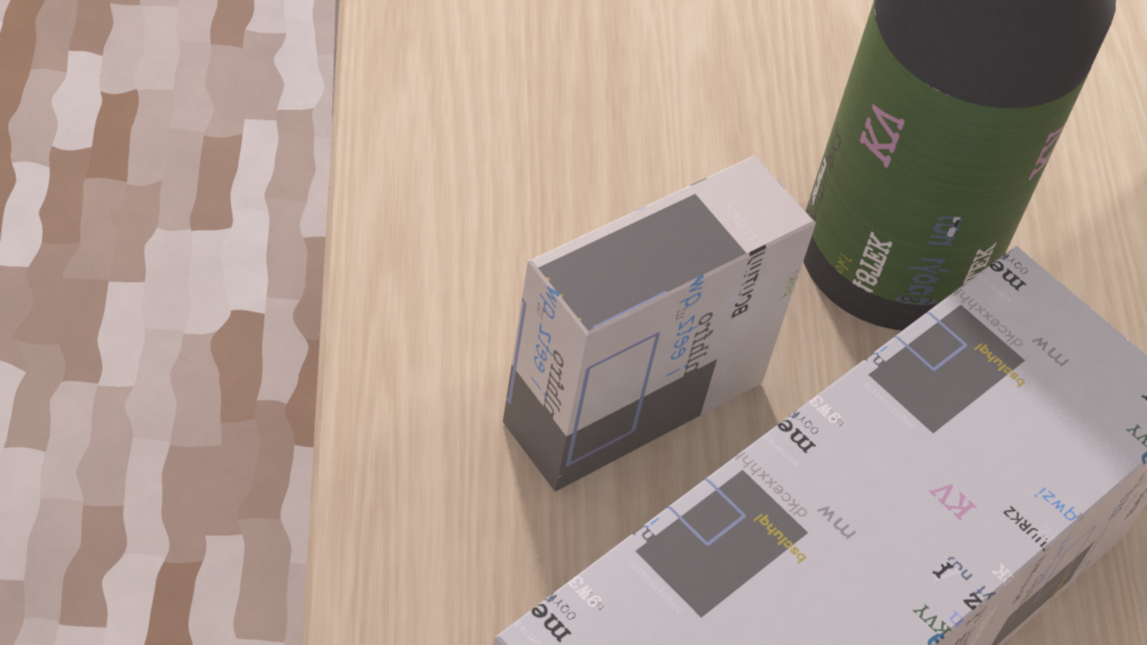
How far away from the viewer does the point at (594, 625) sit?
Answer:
521 mm from the camera.
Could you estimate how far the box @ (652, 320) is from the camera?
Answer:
580 mm or so.
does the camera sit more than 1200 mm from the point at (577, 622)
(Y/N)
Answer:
N
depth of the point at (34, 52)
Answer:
The point at (34, 52) sits about 1642 mm away.
